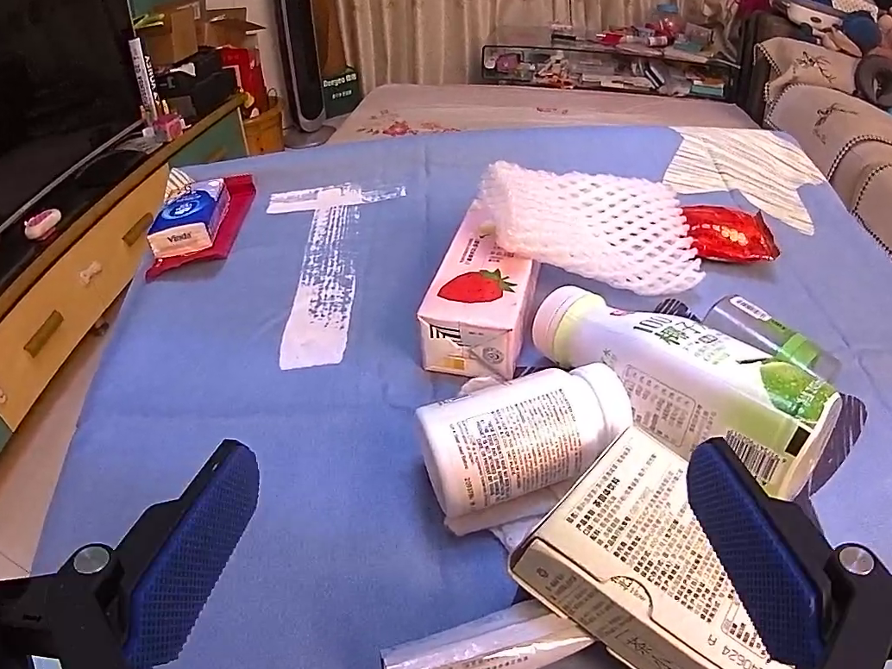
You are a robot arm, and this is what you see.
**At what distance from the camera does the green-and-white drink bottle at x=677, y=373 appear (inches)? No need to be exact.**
8

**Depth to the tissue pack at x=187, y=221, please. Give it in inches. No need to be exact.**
14

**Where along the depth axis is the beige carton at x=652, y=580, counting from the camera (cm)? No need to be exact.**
14

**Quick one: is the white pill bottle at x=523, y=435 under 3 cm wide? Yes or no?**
No.

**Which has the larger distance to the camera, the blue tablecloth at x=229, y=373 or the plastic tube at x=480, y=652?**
blue tablecloth

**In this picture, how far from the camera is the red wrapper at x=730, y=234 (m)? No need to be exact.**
0.35

